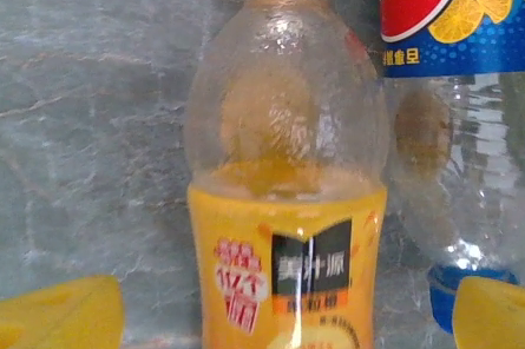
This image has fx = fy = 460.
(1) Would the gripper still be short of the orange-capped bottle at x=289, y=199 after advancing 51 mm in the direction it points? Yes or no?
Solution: no
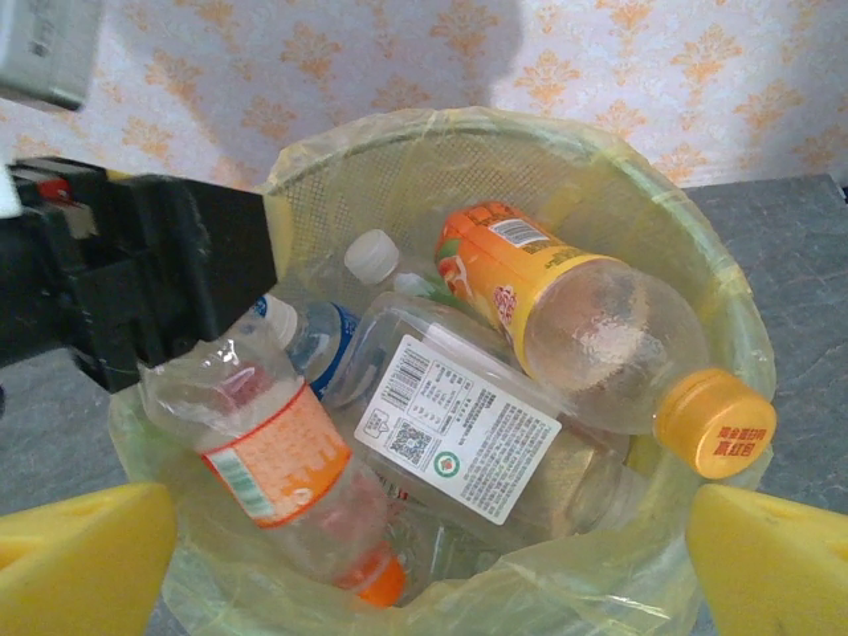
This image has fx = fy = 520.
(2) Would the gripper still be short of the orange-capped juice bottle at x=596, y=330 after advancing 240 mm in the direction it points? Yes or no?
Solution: no
